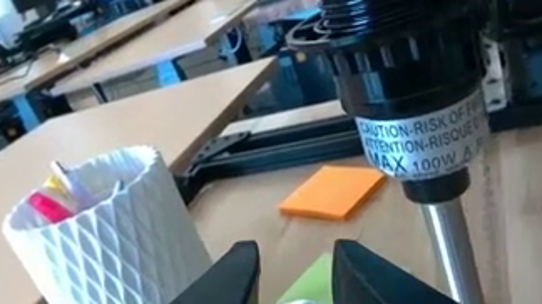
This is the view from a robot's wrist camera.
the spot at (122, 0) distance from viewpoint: 460.1 cm
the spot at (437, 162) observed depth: 16.1 cm
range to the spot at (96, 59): 244.4 cm
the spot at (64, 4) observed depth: 399.9 cm
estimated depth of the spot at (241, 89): 103.6 cm
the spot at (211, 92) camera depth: 109.5 cm
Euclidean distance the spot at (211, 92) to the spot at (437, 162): 95.7 cm
